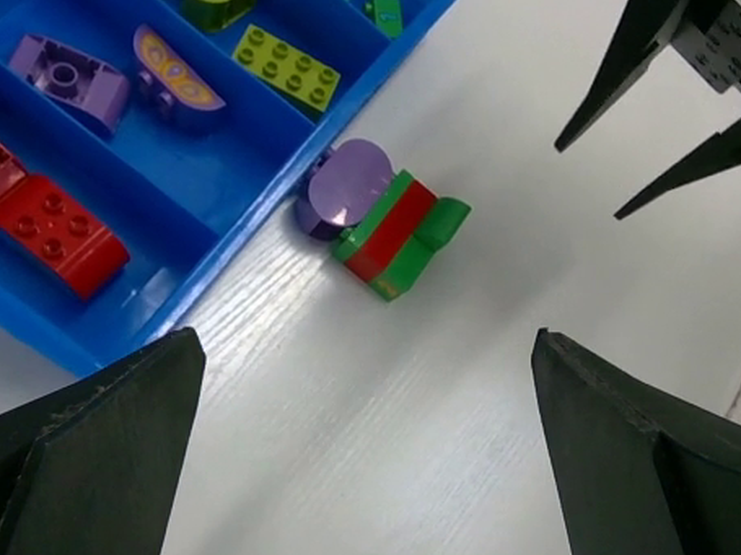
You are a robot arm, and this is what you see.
If this photo were mirrored left-to-right, would the green brick located at (x=266, y=56) then appear to the left of the purple brick located at (x=70, y=75)?
=> Yes.
Suppose someone rolled the purple brick located at (x=70, y=75) directly at the green brick located at (x=266, y=56). Would it head toward the right or left of the photo?
=> Right.
